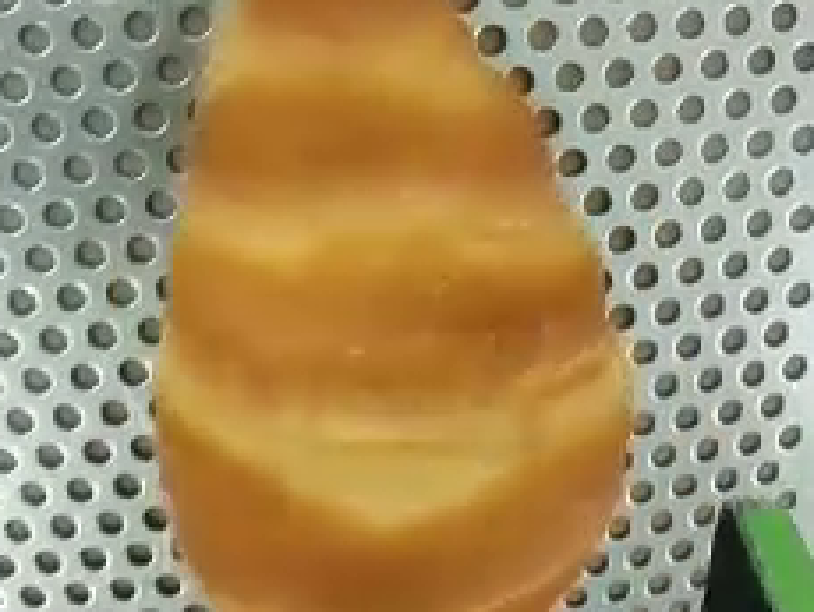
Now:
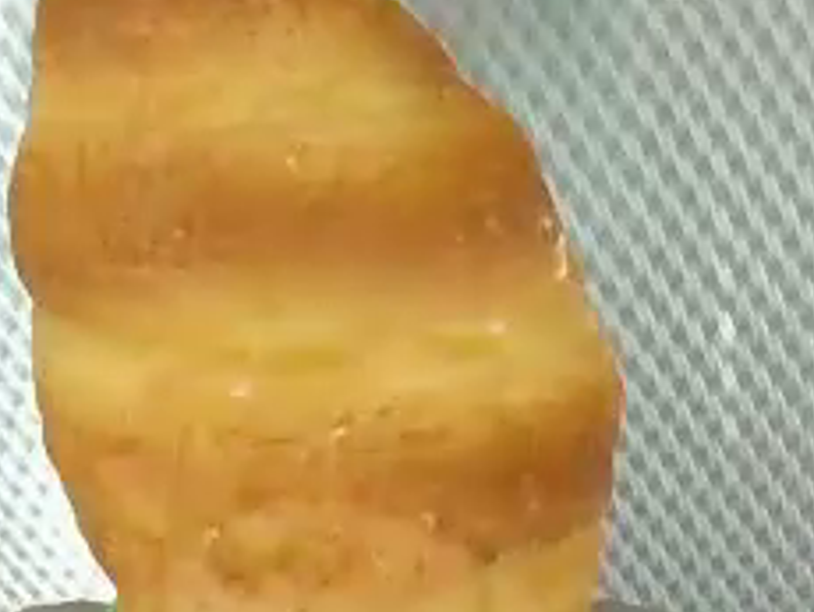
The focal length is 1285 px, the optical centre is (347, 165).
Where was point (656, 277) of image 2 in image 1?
hidden
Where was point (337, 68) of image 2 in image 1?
moved
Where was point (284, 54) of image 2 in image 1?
moved
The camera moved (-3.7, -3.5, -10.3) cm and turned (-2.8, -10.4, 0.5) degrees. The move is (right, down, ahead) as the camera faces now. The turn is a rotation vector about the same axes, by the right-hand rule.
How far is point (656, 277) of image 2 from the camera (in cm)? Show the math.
Same point in image 1: hidden, so can't triangulate
Depth by eye ≈ 29.9 cm
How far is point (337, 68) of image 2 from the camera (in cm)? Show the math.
Same point in image 1: it moved, so can't triangulate
Depth by eye ≈ 9.8 cm
